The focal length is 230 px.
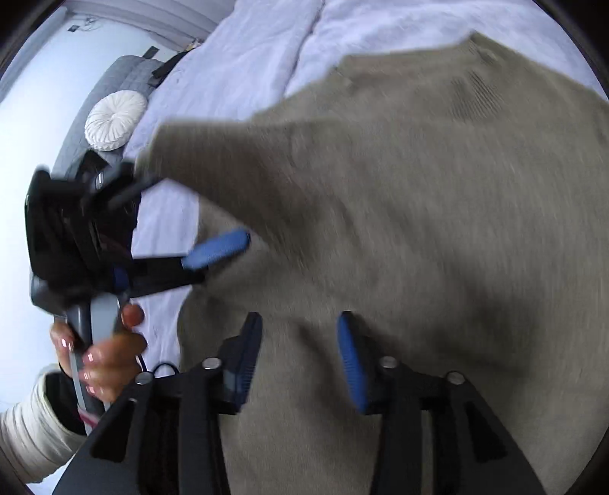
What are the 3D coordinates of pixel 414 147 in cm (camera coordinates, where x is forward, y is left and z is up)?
(11.0, -6.6, 6.4)

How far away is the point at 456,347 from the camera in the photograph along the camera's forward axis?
0.090 m

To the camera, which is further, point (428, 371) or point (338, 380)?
point (338, 380)

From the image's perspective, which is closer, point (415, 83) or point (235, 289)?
point (415, 83)

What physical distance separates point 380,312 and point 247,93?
0.292m

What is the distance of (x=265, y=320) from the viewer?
0.161 m

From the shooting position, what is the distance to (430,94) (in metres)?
0.102

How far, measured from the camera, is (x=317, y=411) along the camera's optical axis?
5.04 inches

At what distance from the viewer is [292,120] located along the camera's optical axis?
170 mm

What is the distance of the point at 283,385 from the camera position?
14.5 centimetres

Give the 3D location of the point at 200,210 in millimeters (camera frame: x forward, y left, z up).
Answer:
(245, 109, 57)

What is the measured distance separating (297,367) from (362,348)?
6.8 cm

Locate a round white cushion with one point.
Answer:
[114,120]

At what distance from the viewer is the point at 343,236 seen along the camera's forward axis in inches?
5.19

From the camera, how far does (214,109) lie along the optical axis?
0.925ft

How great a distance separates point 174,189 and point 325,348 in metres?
0.308

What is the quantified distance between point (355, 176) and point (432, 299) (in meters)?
0.081

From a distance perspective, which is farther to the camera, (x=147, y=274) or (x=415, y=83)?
(x=147, y=274)
